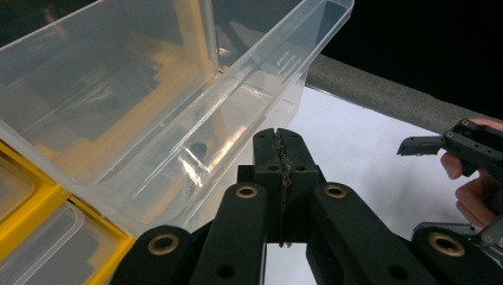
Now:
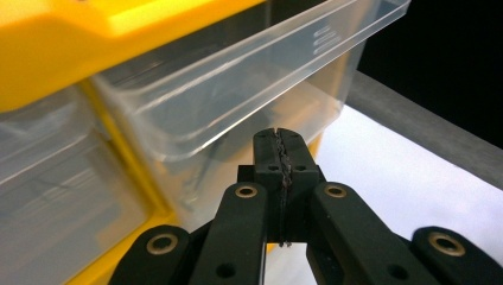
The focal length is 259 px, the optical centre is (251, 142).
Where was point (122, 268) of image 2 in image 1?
on the gripper
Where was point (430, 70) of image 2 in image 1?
[349, 30]
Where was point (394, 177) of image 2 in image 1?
[314, 128]
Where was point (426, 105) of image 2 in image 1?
[353, 62]
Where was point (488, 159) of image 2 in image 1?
[409, 101]
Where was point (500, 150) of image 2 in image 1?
[417, 91]
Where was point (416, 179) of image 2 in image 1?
[333, 126]
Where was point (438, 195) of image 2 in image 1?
[351, 135]
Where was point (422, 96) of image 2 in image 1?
[348, 55]
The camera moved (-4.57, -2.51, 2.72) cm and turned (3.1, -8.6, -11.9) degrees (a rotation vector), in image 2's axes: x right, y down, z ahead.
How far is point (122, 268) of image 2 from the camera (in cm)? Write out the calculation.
In image 1: it moves with the camera, so can't triangulate
Estimated depth ≈ 5.2 cm
